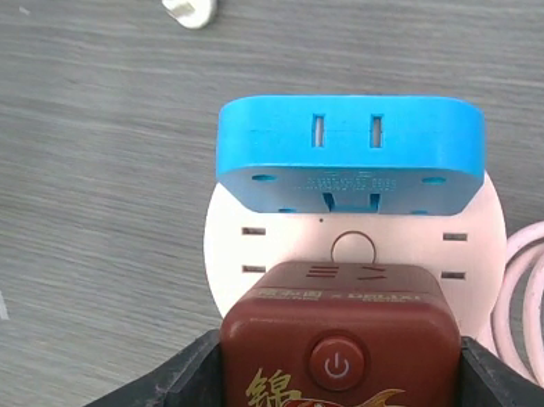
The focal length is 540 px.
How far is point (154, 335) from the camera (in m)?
0.317
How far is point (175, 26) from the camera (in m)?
0.315
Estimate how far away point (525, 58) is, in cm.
26.7
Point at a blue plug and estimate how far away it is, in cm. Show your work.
Position in the image: (294, 154)
Edge pixels: (216, 153), (485, 156)
Size in pixels = sqrt((485 - 216)**2 + (156 - 153)**2) = 269 px
Real size ~ 6.1 cm
Distance from the camera = focal length * real size / size in pixels = 540 * 6.1 / 269 = 12.2 cm
